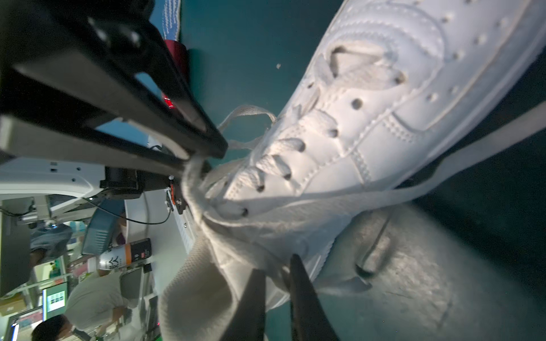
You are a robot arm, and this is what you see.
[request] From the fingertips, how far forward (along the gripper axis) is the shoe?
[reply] 0.6 centimetres
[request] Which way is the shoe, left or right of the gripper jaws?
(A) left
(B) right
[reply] B
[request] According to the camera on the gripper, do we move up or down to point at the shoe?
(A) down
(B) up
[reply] B
